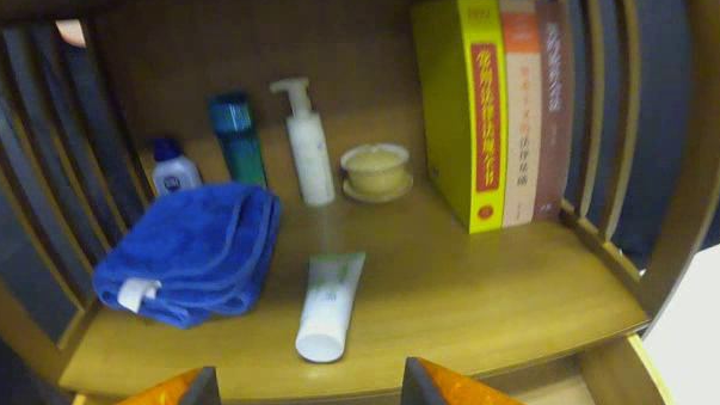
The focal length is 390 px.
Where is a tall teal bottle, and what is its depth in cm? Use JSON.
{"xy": [232, 105], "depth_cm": 45.5}
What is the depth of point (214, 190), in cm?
44.9
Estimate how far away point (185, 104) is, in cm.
50.4
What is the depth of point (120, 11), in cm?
41.6
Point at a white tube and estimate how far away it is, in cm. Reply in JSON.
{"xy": [332, 267], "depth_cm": 40.5}
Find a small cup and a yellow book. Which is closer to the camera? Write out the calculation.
Small cup: pixel (375, 161), depth ≈ 49.4 cm
Yellow book: pixel (460, 51), depth ≈ 31.9 cm
Depths: 31.9 < 49.4
Answer: yellow book
